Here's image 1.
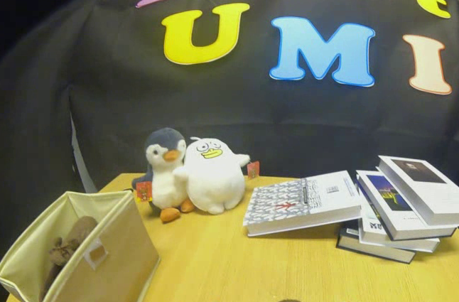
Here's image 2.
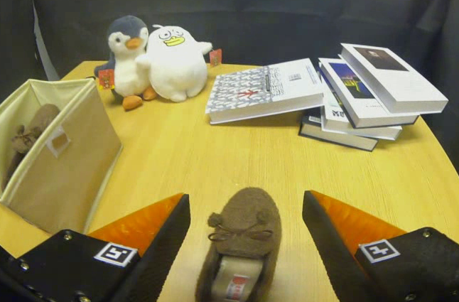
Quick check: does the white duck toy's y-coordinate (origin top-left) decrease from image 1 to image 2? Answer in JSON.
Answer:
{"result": "yes"}
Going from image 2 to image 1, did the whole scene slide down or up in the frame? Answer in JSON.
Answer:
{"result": "down"}
